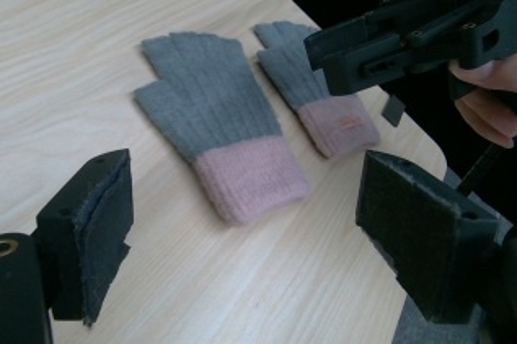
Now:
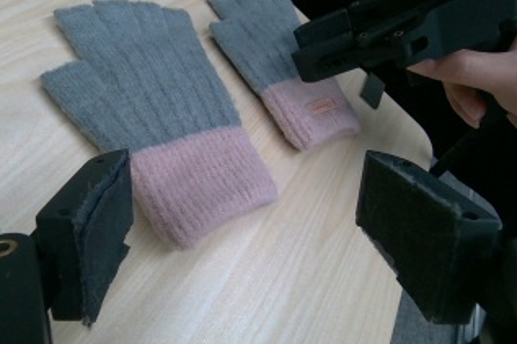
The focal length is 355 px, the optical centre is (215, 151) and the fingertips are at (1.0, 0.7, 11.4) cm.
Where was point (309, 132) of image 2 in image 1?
[336, 144]
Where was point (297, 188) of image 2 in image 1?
[325, 188]
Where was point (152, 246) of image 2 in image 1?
[215, 223]
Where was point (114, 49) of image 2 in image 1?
[186, 71]
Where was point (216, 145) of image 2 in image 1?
[263, 150]
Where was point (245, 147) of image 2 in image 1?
[285, 153]
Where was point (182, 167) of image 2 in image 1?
[238, 164]
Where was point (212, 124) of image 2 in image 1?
[260, 133]
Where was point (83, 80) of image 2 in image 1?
[165, 95]
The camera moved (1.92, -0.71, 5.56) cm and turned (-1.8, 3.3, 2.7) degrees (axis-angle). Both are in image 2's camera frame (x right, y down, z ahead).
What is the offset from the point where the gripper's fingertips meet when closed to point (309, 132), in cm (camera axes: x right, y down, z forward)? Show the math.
In image 1: (336, 144)
Lens distortion: small
Without the rotation = (336, 144) rotated by (1.8, -3.3, -2.7) degrees = (313, 128)
Shift in x = 313 - 309 = 4 px, too small to triangulate
Depth ≈ 23.9 cm
Right of the camera = (x - centre x) × depth / focal length = (309 - 215) × 23.9 / 355 = 6.3 cm
Down from the camera = (y - centre y) × depth / focal length = (132 - 151) × 23.9 / 355 = -1.3 cm
From the fingertips = (right, down, depth) - fingertips = (6.3, -1.3, 23.9) - (1.0, 0.7, 11.4) = (5.3, -2.0, 12.5) cm
Would the fingertips close on that exact spot? no
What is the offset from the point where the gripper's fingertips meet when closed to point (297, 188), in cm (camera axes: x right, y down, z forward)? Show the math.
In image 1: (325, 188)
Lens distortion: small
Without the rotation = (325, 188) rotated by (1.8, -3.3, -2.7) degrees = (304, 172)
Shift in y = 172 - 188 = -16 px
Pixels from centre = 172 - 151 = 21 px
Depth = (focal length × move down - pixels from centre × move ahead) / shift = (355 × (-0.71) - 21 × 5.56) / (-16) = (-252.05 - 116.76) / (-16) = -368.81 / (-16) = 23.1 cm
Right of the camera = (x - centre x) × depth / focal length = (297 - 215) × 23.1 / 355 = 5.3 cm
Down from the camera = (y - centre y) × depth / focal length = (188 - 151) × 23.1 / 355 = 2.4 cm
From the fingertips = (right, down, depth) - fingertips = (5.3, 2.4, 23.1) - (1.0, 0.7, 11.4) = (4.3, 1.7, 11.7) cm
Would the fingertips close on that exact spot? no
